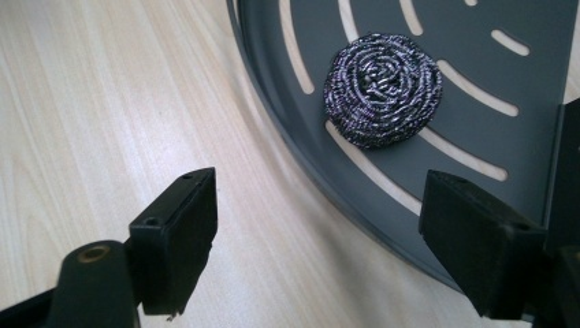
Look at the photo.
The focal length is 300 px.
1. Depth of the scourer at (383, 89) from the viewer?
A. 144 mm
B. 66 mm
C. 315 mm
A. 144 mm
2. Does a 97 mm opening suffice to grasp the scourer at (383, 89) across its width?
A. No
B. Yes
B. Yes
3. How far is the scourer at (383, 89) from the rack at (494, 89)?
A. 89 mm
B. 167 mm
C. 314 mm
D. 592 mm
A. 89 mm
